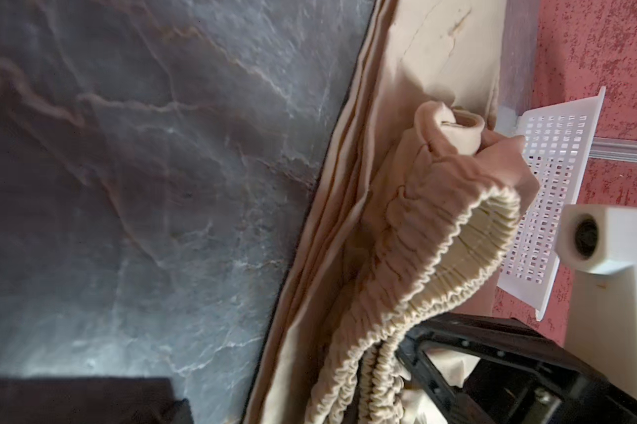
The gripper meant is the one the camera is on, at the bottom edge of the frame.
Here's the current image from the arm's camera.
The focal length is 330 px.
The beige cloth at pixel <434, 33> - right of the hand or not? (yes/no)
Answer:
yes
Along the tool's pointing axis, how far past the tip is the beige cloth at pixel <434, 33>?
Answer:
11.4 cm
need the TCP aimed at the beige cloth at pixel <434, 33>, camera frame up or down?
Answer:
up
